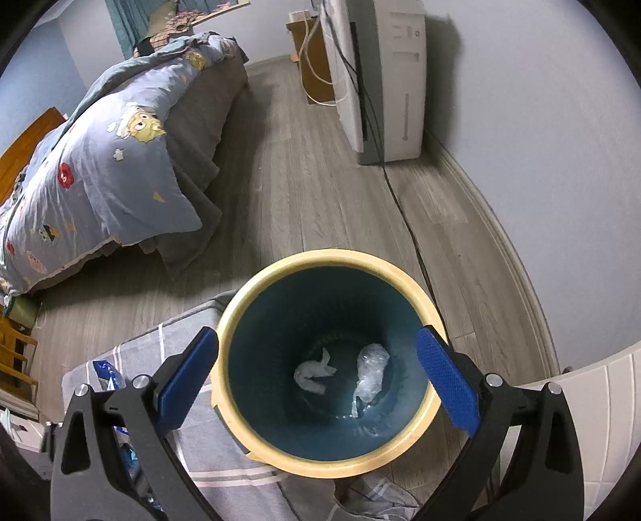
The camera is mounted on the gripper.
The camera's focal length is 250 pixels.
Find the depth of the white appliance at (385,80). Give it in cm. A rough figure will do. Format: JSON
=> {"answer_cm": 52}
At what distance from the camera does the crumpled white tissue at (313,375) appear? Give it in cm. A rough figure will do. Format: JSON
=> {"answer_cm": 43}
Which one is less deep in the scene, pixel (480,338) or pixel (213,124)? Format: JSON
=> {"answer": "pixel (480,338)"}
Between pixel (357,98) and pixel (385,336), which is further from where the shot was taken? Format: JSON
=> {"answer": "pixel (357,98)"}
